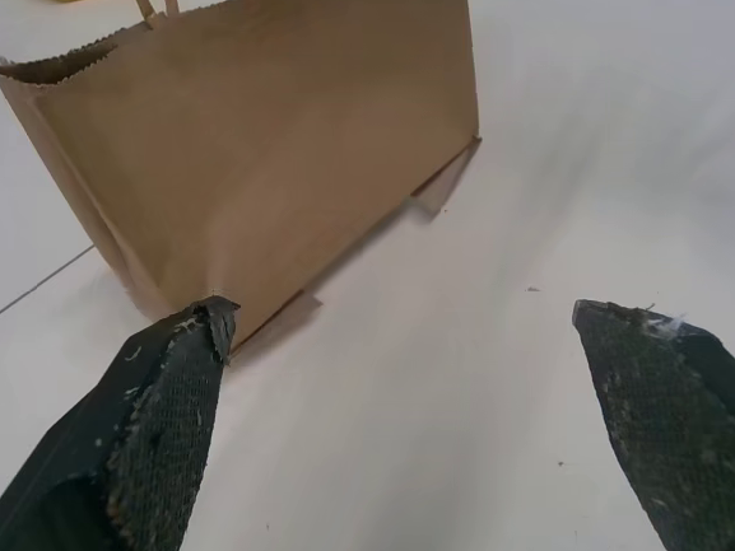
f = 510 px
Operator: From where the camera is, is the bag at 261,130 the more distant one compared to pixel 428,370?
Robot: no
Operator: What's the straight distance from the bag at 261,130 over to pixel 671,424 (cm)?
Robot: approx. 17.1cm
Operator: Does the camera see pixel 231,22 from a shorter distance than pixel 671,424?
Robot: no
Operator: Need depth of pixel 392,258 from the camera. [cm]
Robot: approx. 28.1cm
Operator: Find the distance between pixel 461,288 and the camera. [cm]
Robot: approx. 27.0cm
